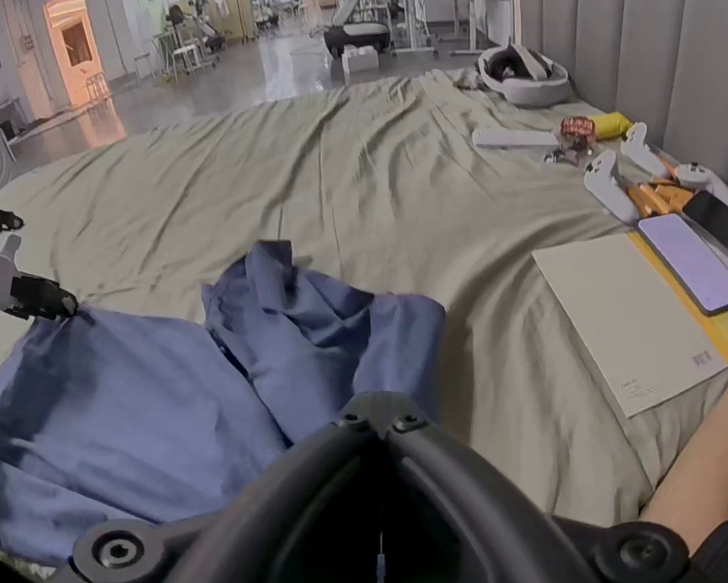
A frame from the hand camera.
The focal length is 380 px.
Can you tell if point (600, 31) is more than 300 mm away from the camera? yes
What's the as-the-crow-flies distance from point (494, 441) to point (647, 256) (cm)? 29.2
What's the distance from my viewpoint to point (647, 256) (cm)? 36.2
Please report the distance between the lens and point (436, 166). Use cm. 56.1
